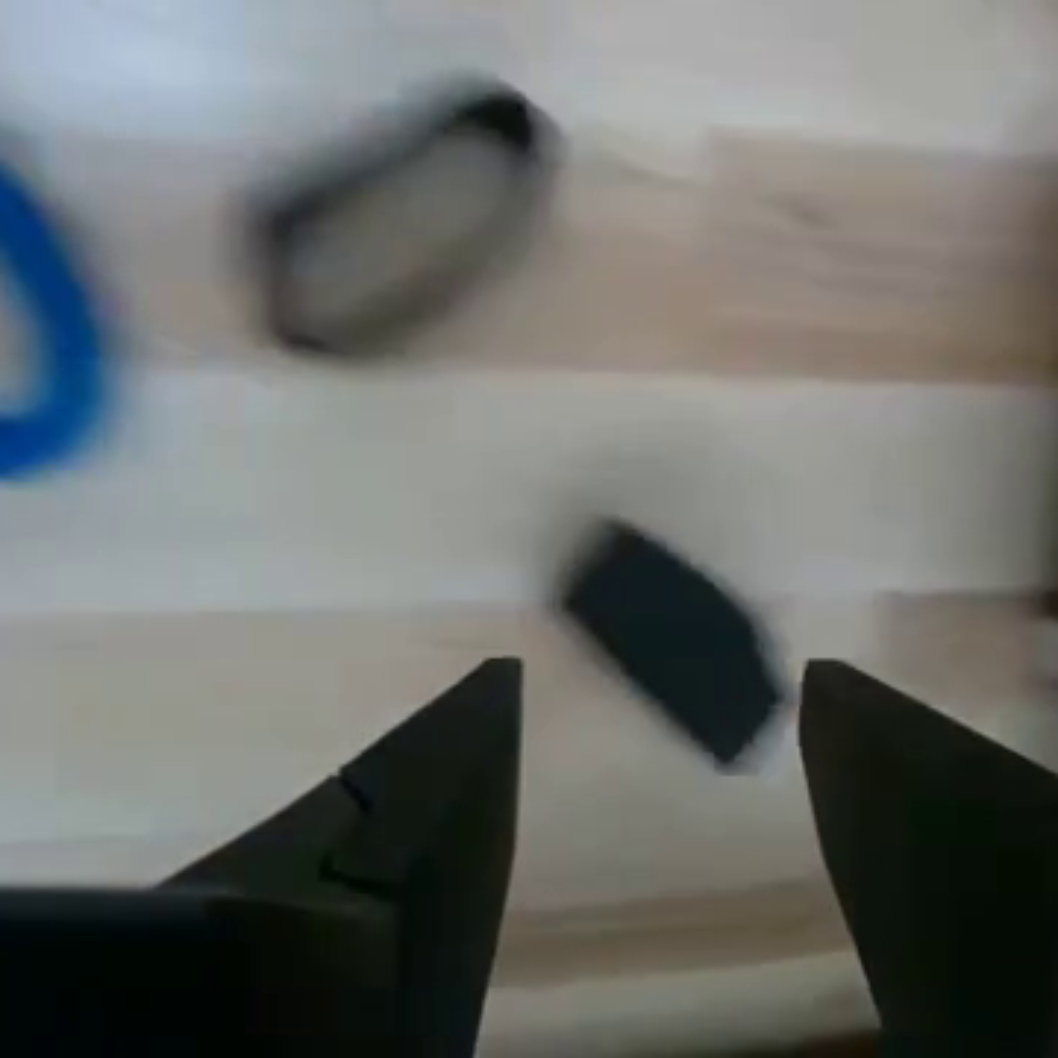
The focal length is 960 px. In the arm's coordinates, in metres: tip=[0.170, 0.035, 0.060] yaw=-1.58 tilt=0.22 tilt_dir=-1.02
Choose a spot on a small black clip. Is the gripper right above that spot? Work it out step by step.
Small black clip: at (674, 639)
Going straight down, the gripper lands at: (551, 532)
Error right in the image ~ 0.022 m
Error up in the image ~ -0.019 m
Image right, in the arm's axes = (cos(yaw), sin(yaw)) = (cos(-1.58), sin(-1.58)) = (-0.009, -1.000)
Image up, in the arm's axes = (-sin(yaw), cos(yaw)) = (1.000, -0.009)
Move = error right * image right + error up * image up = 0.022 * (-0.009, -1.000) + (-0.019) * (1.000, -0.009) = (-0.019, -0.022) m
Target = tip + move = (0.170, 0.035) + (-0.019, -0.022) = (0.151, 0.013) m
Distance to move = sqrt((-0.019)**2 + (-0.022)**2) = 0.029 m
Lined up (within 0.02 m)? 0.029 >= 0.02, so no
